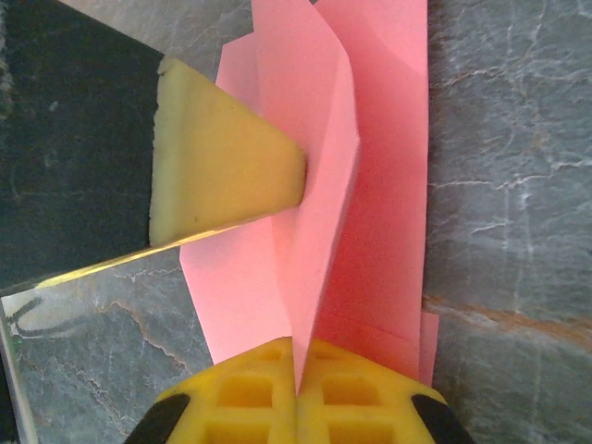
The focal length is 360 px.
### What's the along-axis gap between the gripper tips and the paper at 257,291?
2.5 centimeters.

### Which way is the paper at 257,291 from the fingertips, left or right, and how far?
1.4 centimeters left.

